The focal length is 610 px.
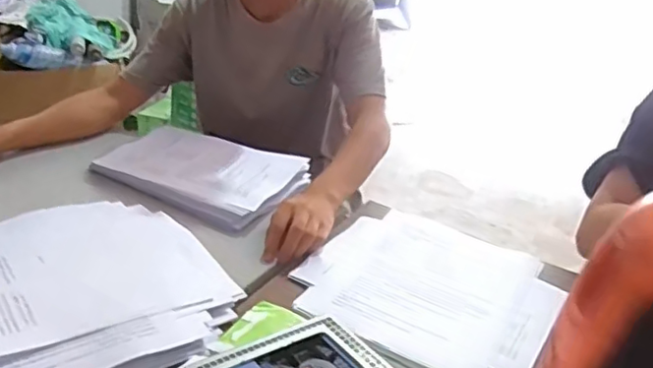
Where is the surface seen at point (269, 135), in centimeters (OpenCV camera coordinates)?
(-12.3, -10.3, 128.3)

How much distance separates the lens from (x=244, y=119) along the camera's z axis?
1276 mm

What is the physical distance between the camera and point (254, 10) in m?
1.208

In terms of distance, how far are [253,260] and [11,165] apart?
1.563ft

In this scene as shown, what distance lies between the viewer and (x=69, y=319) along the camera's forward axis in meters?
0.620

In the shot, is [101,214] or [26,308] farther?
[101,214]

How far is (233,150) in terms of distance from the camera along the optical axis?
3.549 feet

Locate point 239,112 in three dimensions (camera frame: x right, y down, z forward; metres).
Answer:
(-0.188, -0.151, 1.280)

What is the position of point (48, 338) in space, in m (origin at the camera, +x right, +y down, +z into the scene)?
(-0.285, 0.160, 0.590)

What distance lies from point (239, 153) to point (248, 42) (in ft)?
0.921

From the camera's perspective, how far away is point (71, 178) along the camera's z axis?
98.9 cm

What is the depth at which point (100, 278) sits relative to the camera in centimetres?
69.8

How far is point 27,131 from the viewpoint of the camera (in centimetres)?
102.8

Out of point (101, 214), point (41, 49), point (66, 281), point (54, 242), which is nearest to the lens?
point (66, 281)

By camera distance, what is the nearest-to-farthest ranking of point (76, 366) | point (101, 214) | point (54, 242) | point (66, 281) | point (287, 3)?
point (76, 366), point (66, 281), point (54, 242), point (101, 214), point (287, 3)

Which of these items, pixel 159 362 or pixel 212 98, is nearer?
pixel 159 362

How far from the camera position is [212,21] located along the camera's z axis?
1226 mm

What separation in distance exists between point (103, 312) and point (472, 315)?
438 mm

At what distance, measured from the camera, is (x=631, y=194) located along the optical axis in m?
0.930

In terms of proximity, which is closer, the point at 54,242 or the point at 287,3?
the point at 54,242

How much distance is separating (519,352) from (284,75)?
0.721 metres

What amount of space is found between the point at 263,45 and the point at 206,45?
119 millimetres

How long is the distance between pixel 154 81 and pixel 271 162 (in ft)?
1.130
